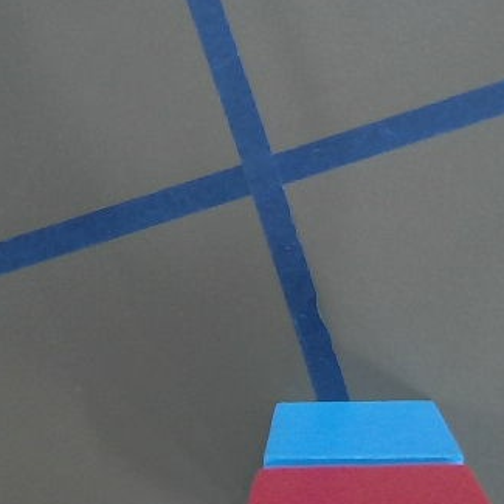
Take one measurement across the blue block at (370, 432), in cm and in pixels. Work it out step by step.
True size ≈ 4.9 cm
Edges: (269, 435), (449, 431)
Size in the image = √((449 − 269)² + (435 − 431)²) = 180 px
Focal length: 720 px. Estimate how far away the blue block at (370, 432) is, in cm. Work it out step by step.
Distance from the camera = focal length × true size ÷ size in the image = 720 × 4.9 ÷ 180 = 19.6 cm
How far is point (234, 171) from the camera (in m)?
0.22
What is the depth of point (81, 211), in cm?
22.5
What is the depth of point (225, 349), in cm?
22.6
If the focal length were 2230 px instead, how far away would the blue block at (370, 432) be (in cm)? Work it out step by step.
Distance from the camera = focal length × true size ÷ size in the image = 2230 × 4.9 ÷ 180 = 60.7 cm
